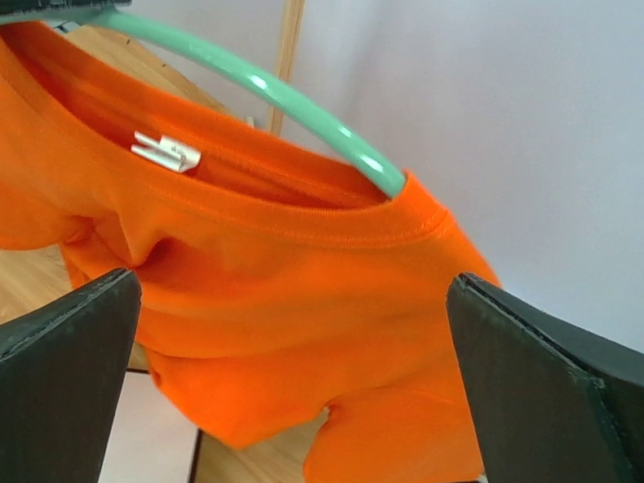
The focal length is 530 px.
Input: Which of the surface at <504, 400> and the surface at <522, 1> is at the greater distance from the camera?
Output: The surface at <522, 1>.
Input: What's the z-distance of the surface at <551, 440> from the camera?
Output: The depth is 0.092 metres.
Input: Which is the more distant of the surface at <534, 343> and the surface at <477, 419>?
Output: The surface at <477, 419> is deeper.
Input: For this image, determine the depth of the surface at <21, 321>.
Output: Close to 0.103 metres.
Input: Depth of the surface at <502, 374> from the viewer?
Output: Roughly 0.113 metres from the viewpoint.
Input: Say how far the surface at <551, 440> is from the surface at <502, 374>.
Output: About 0.021 metres.
